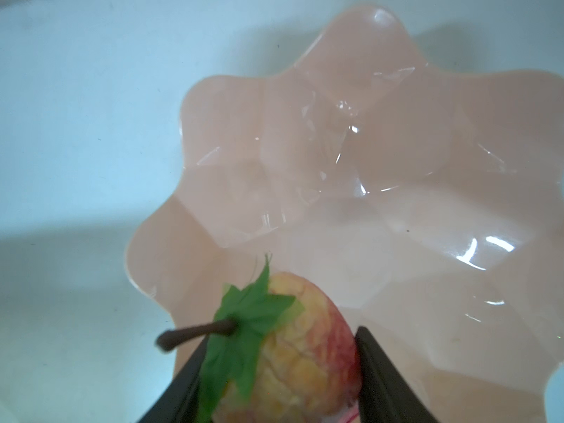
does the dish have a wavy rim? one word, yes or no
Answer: Yes
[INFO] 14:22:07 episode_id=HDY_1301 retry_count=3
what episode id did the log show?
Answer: HDY_1301
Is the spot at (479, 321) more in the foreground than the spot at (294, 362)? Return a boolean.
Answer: false
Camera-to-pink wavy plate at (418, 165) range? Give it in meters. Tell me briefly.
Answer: I'd estimate 0.154m.
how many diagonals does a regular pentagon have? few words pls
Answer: Five diagonals
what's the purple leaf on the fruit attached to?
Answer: The leaf is green, not purple, and it's attached at the brown stem.
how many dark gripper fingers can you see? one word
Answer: Two
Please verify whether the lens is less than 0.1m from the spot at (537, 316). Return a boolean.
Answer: false
